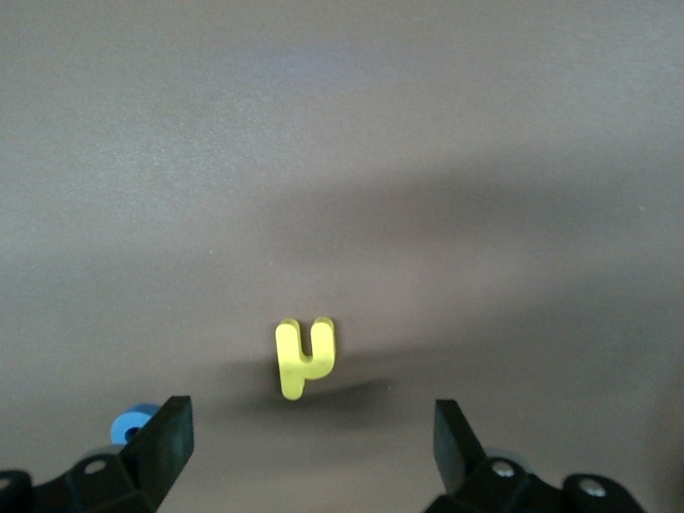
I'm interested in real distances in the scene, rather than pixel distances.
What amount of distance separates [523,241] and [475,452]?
8.5cm

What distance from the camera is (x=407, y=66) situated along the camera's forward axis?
0.152m

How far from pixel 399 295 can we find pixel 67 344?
146 mm

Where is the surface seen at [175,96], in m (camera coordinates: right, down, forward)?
(-0.065, -0.062, 0.158)

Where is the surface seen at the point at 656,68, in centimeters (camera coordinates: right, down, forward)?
(11.3, -6.9, 14.9)

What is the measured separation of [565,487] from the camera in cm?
9.7

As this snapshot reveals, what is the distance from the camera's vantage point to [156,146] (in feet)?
0.531

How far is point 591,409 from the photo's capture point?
0.175 meters

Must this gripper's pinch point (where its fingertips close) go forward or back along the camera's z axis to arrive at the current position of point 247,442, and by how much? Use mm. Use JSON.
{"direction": "forward", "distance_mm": 21}

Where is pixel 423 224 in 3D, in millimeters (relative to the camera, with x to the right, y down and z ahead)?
(31, -13, 163)

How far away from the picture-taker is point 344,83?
0.154 metres

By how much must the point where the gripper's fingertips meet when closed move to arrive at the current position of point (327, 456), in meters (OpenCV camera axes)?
(0.003, 0.030, 0.021)

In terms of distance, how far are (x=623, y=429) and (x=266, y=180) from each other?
0.184 meters

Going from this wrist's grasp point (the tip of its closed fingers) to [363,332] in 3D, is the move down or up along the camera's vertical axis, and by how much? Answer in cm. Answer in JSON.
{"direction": "up", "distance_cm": 2.9}

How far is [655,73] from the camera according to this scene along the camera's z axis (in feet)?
0.489

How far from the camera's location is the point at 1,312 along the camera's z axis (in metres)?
0.178

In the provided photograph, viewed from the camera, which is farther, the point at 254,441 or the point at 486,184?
the point at 254,441

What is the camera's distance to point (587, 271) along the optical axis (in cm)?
16.4

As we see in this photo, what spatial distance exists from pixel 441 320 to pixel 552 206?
62 millimetres

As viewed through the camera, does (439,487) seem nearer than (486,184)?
No

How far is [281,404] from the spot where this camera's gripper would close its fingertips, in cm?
2.4

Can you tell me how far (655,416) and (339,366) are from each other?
137mm

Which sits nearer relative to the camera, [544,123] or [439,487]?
[544,123]

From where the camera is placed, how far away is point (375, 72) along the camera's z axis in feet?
0.502

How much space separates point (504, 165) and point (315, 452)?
146 mm
